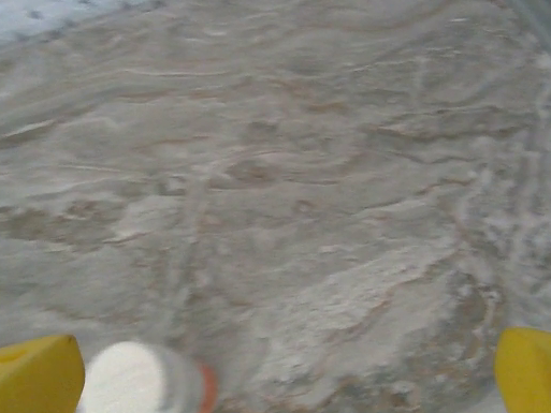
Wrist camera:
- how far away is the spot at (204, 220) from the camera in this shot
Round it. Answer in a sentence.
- The camera sees the spot at (204, 220) at a depth of 31 cm.
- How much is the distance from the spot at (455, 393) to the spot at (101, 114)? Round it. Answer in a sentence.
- The actual distance between the spot at (455, 393) and the spot at (101, 114) is close to 35 cm.
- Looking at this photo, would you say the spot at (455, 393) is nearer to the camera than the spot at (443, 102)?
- Yes.
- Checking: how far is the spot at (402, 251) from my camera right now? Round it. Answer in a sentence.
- The spot at (402, 251) has a depth from the camera of 28 cm.
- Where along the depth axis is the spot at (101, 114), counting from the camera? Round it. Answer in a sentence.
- Relative to the camera, the spot at (101, 114) sits at a depth of 37 cm.
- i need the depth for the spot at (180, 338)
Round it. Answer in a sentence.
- The spot at (180, 338) lies at roughly 28 cm from the camera.
